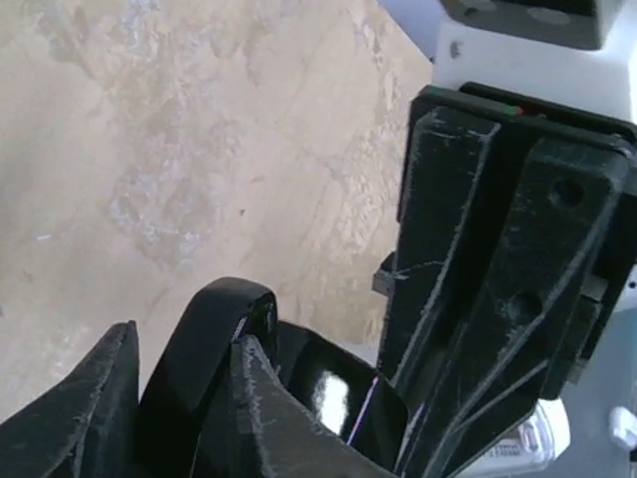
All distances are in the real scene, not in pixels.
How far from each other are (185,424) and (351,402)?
49 millimetres

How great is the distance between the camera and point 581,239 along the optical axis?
177mm

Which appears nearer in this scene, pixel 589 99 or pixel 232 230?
pixel 589 99

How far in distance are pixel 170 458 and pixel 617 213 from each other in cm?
15.0

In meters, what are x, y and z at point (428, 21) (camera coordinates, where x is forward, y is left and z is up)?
(0.735, -0.120, 0.243)

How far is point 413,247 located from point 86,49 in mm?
319

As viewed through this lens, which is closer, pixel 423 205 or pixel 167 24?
pixel 423 205

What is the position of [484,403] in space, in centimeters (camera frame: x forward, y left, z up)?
(20.1, -4.9, -5.0)

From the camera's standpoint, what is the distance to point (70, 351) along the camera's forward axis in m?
0.373

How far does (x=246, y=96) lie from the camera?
52.3cm

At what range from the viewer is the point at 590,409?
0.856 meters

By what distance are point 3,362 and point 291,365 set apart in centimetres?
25.8

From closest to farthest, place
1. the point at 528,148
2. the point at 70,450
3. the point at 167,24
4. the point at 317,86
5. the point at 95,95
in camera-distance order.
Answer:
the point at 70,450 < the point at 528,148 < the point at 95,95 < the point at 167,24 < the point at 317,86

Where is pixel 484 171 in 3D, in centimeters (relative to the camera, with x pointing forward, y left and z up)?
(18.6, -4.5, 1.9)

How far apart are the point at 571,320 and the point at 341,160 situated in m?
0.408

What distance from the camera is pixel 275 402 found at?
98 mm

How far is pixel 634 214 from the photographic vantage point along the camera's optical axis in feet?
0.656

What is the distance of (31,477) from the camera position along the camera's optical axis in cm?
6.5

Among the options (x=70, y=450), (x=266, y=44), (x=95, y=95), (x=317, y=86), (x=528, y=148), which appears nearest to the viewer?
(x=70, y=450)

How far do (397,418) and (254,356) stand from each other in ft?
0.223

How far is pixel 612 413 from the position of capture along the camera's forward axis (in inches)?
35.19

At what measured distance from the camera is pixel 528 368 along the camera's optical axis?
0.207 meters
